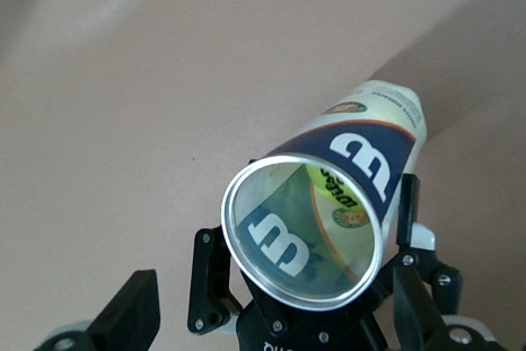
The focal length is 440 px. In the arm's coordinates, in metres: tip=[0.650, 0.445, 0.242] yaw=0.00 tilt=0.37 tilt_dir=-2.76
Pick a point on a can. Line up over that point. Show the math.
Can: pixel (310, 209)
Going straight down, the gripper lands at: (334, 194)
Offset right in the image ≈ -0.012 m
Offset up in the image ≈ -0.008 m
Image right, in the arm's axes = (cos(yaw), sin(yaw)) = (cos(0.00), sin(0.00)) = (1.000, 0.000)
Image up, in the arm's axes = (-sin(yaw), cos(yaw)) = (0.000, 1.000)
Move = offset right × image right + offset up × image up = -0.012 × (1.000, 0.000) + (-0.008) × (0.000, 1.000) = (-0.012, -0.008) m
New position = tip + move = (0.650, 0.445) + (-0.012, -0.008) = (0.638, 0.437) m
Distance to move = √((-0.012)² + (-0.008)²) = 0.014 m
Already lined up (within 0.02 m)? 0.014 < 0.02, so yes
